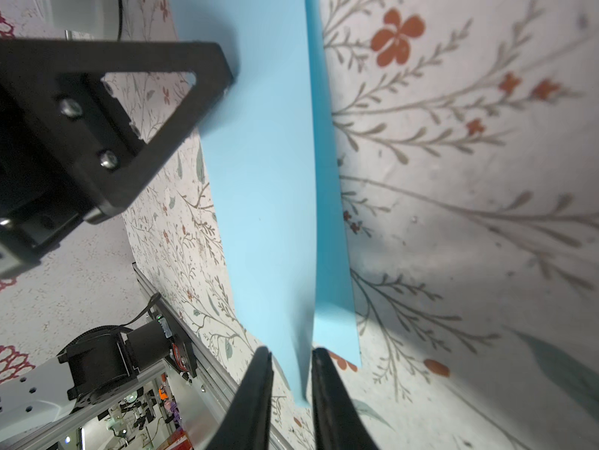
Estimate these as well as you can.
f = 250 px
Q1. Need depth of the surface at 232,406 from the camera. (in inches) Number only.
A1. 2.6

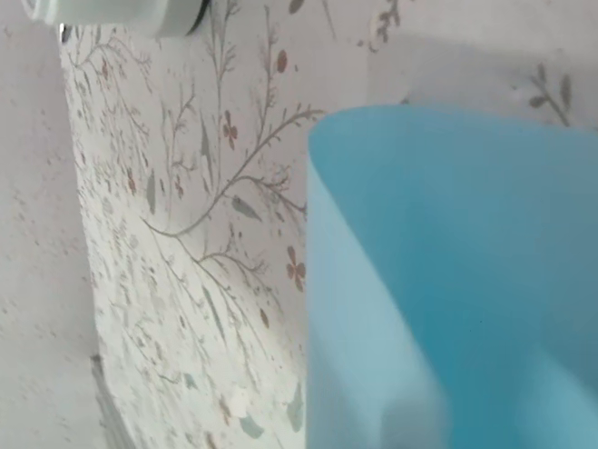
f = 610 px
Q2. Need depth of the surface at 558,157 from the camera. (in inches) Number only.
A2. 3.8

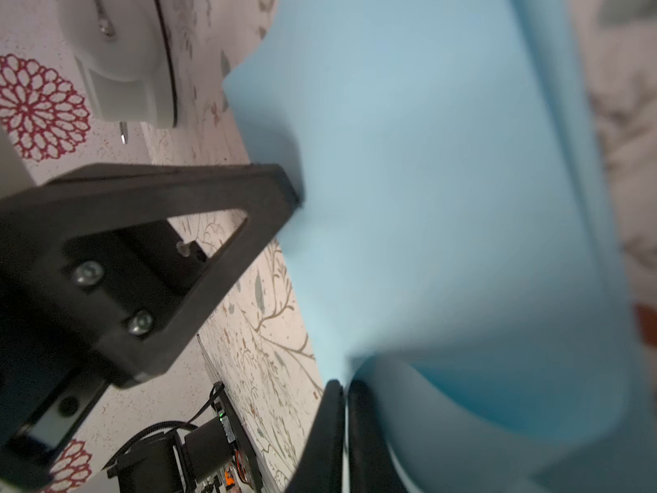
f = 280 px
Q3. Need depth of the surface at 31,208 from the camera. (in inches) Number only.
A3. 3.0

